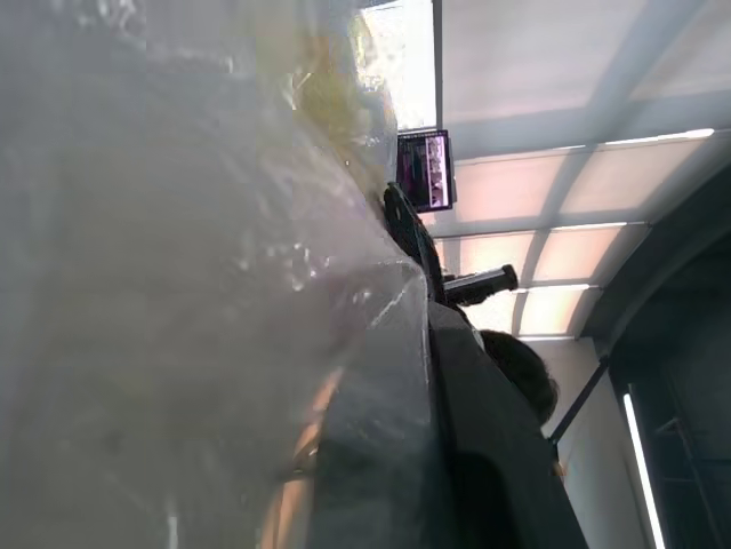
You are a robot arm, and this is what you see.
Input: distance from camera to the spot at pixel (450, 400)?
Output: About 6.7 centimetres.
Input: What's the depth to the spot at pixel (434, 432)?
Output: About 7.1 centimetres.
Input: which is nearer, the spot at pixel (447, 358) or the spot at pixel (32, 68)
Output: The spot at pixel (447, 358).
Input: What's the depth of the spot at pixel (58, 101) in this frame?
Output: About 13.0 centimetres.
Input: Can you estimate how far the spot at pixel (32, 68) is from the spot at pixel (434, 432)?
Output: About 14.6 centimetres.
